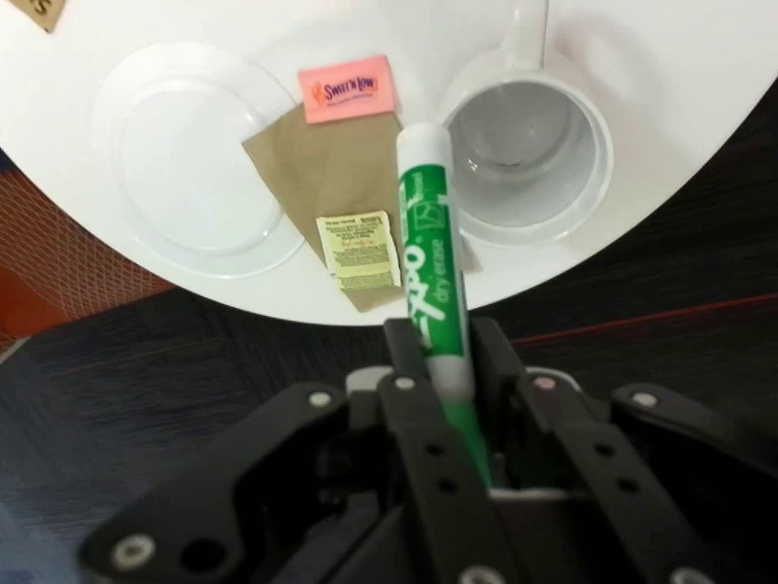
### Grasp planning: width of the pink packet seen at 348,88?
It measures about 34 millimeters.

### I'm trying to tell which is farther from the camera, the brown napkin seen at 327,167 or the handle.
The brown napkin lies farther out.

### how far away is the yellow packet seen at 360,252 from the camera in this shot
Around 457 millimeters.

